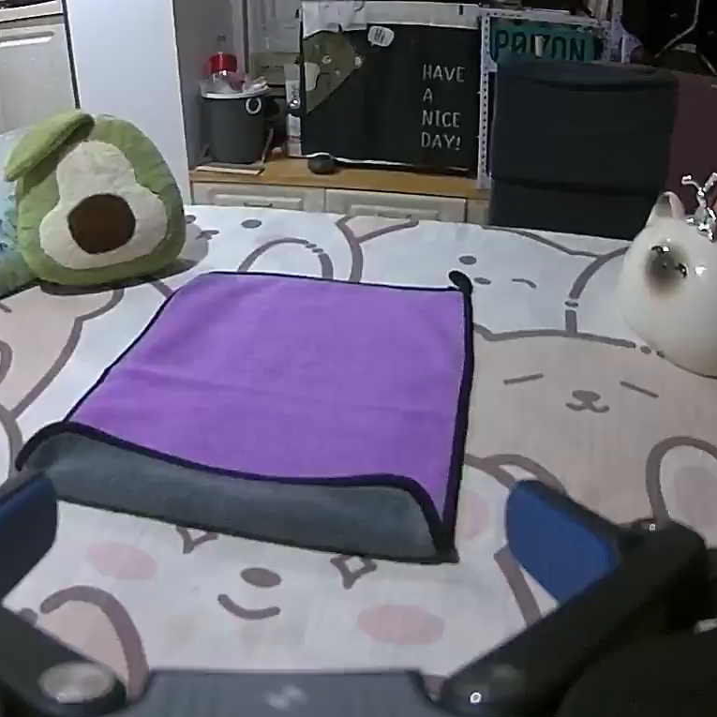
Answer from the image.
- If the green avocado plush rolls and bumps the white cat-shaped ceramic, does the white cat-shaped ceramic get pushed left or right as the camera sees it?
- right
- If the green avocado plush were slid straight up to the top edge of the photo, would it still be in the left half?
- yes
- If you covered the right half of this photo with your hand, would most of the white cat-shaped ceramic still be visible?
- no
